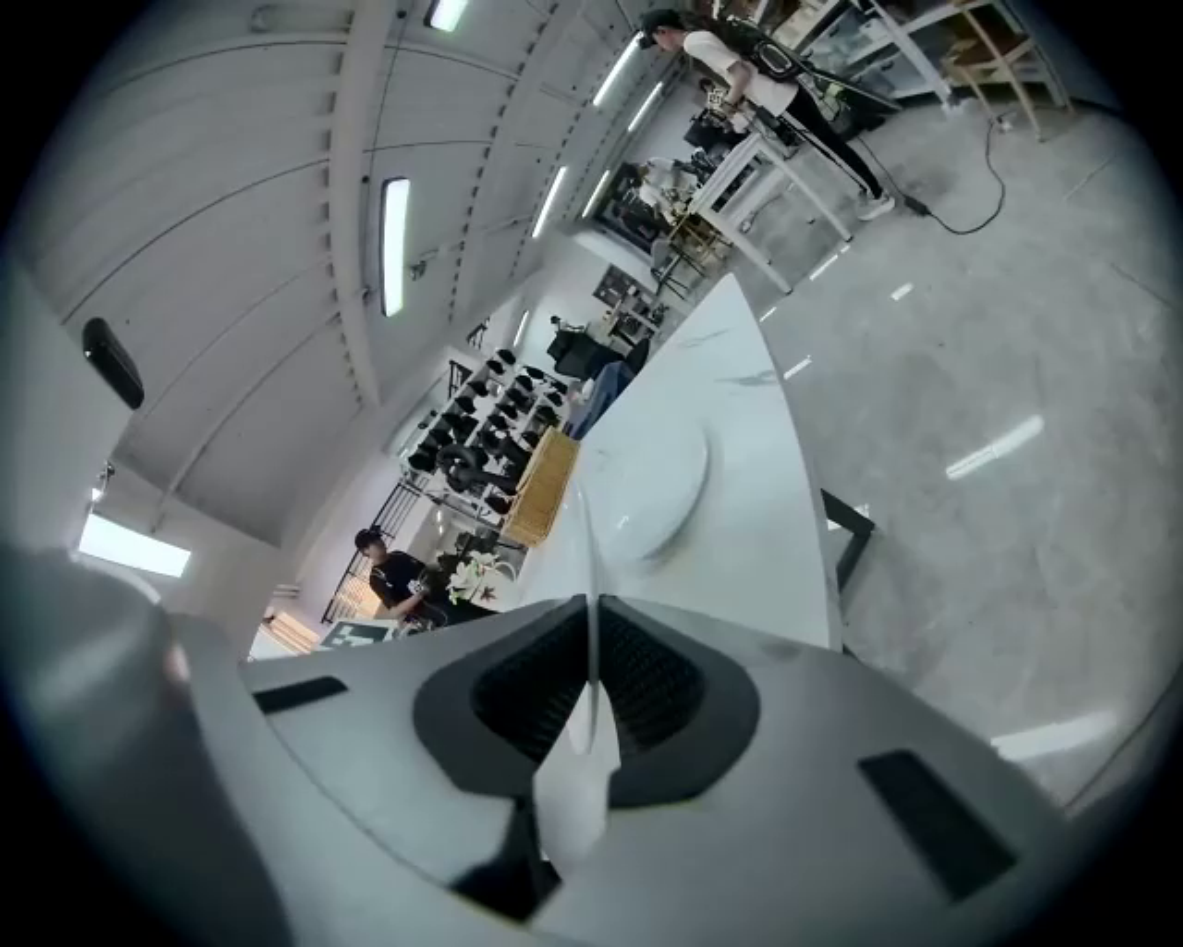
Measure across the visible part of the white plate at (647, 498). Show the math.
Actual size ≈ 17.3 cm
Edges: (611, 561), (685, 422)
Size in the image = √((685 − 611)² + (561 − 422)²) = 157 px
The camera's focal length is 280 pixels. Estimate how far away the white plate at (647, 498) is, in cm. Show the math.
Distance from the camera = focal length × actual size / size in the image = 280 × 17.3 / 157 = 30.9 cm
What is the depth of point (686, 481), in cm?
24.2
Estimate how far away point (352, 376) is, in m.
2.385
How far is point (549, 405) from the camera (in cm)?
357.8
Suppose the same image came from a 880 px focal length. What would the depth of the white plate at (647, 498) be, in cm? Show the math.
Distance from the camera = focal length × actual size / size in the image = 880 × 17.3 / 157 = 97.0 cm
